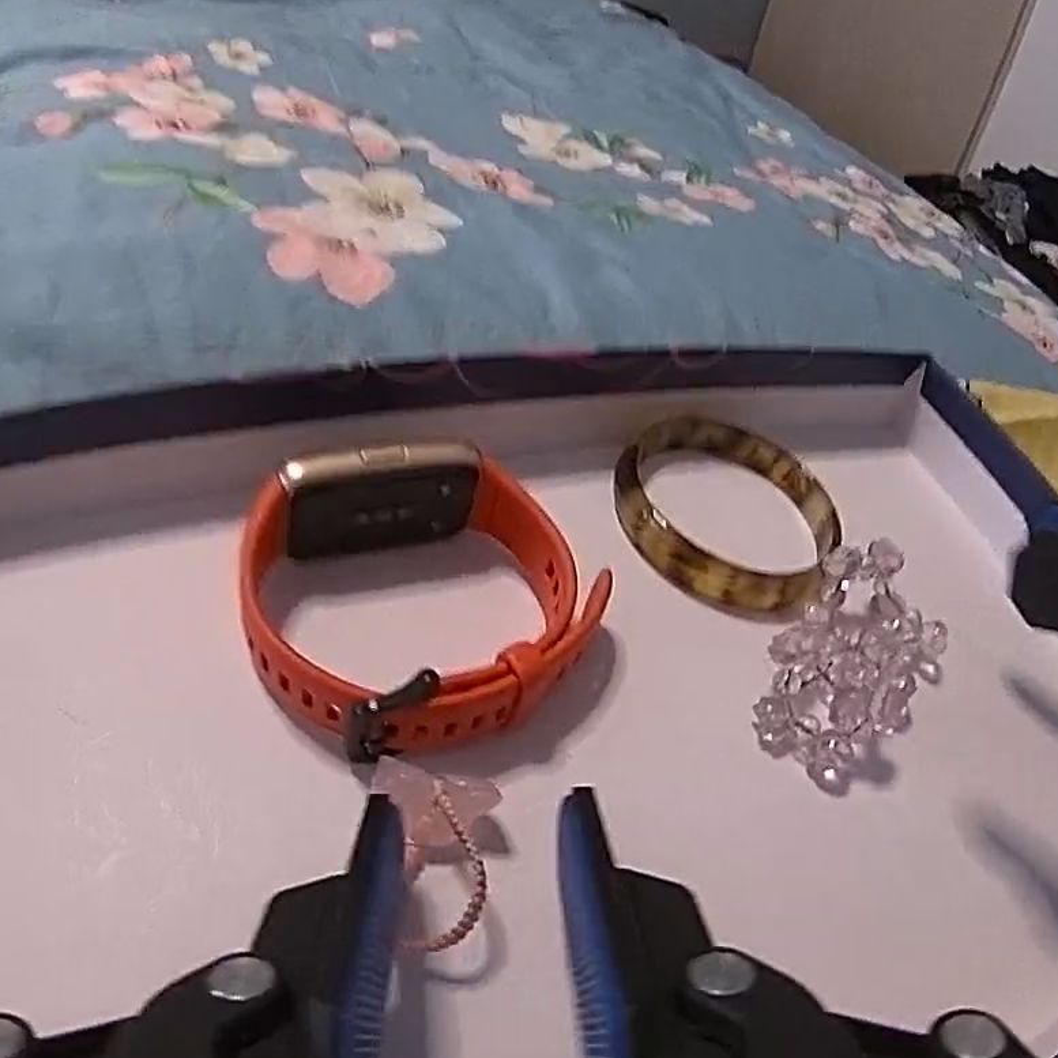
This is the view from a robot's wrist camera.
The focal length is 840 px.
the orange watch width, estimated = 6.7cm
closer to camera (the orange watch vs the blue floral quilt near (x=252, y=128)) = the orange watch
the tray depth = 13.5cm
